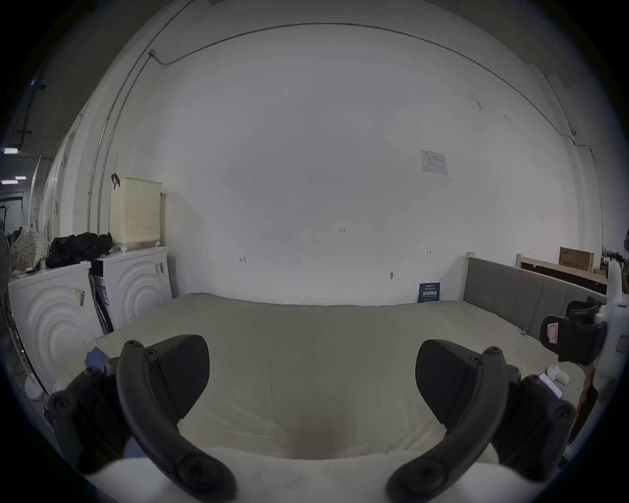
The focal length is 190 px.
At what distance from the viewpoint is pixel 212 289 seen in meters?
1.216

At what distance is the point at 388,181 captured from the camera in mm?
1083

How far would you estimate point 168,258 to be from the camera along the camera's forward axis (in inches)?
47.76

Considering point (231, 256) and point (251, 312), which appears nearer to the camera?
point (251, 312)

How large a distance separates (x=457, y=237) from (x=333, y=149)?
1.066 meters

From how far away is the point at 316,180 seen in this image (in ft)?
3.604

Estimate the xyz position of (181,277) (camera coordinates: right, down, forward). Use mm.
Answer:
(-1060, 197, 1226)

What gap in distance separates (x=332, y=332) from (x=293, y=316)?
25.1 cm

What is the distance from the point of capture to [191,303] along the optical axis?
3.196 ft

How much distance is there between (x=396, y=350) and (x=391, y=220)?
786 mm

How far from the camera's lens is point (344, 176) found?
1.091m

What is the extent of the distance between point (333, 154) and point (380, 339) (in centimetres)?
107.7

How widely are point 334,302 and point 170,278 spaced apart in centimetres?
133.0

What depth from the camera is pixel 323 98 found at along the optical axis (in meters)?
1.017

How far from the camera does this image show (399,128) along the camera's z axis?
3.383 ft

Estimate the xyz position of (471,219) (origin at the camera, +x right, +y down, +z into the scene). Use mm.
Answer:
(1188, -252, 1074)

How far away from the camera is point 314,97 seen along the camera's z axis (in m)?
1.017

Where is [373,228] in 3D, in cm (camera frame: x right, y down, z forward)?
(36.6, -15.3, 112.3)

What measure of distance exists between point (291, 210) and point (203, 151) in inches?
33.05
